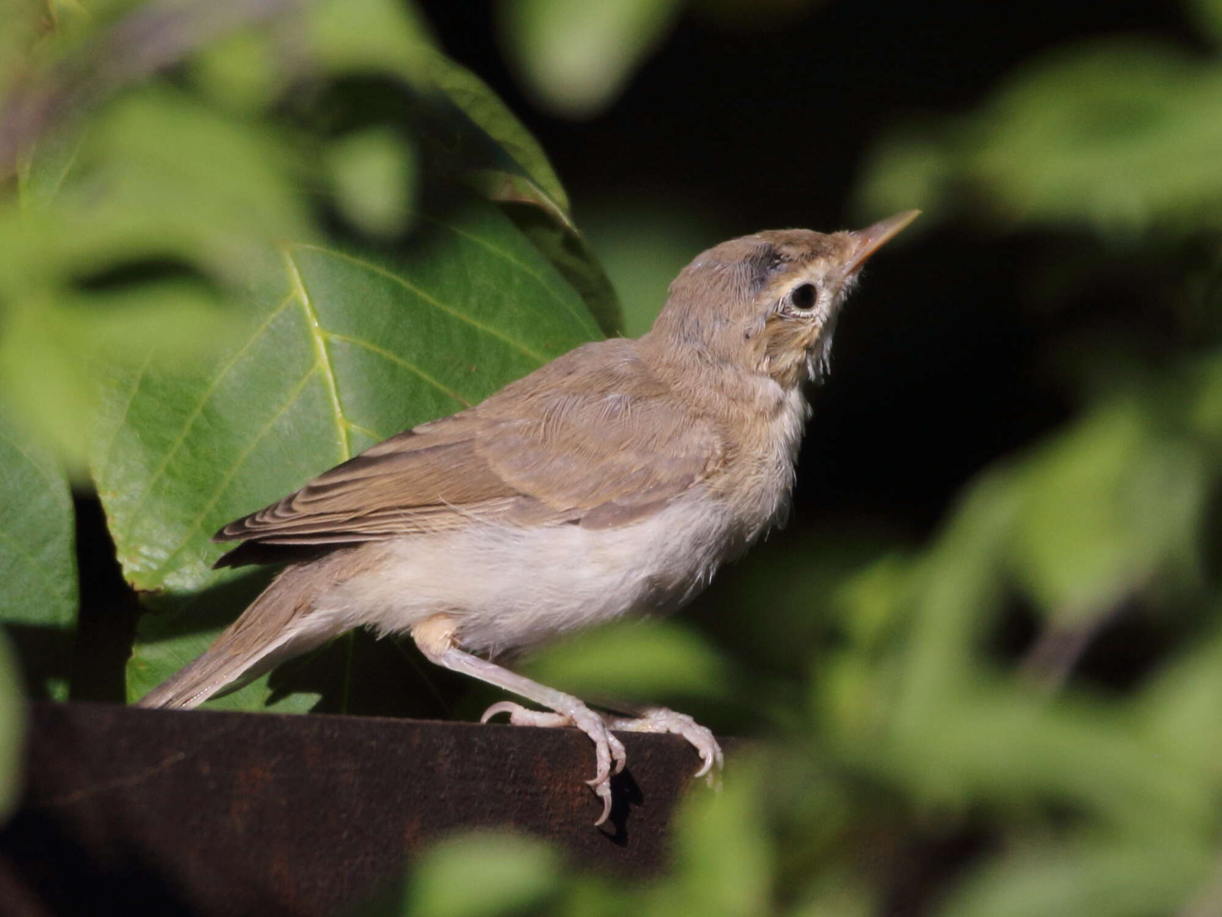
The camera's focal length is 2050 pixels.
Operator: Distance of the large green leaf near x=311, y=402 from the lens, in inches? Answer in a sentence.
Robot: The range from the camera to the large green leaf near x=311, y=402 is 9.7 inches.
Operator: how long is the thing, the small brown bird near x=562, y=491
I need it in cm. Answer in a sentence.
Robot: Measured end to end, the small brown bird near x=562, y=491 is approximately 12.3 centimetres.
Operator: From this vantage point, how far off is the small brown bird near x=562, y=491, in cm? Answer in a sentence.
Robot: The depth of the small brown bird near x=562, y=491 is 27.7 centimetres.
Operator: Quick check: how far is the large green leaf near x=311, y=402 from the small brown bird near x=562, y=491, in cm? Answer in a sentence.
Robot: The segment joining the large green leaf near x=311, y=402 and the small brown bird near x=562, y=491 has a length of 4.4 centimetres.
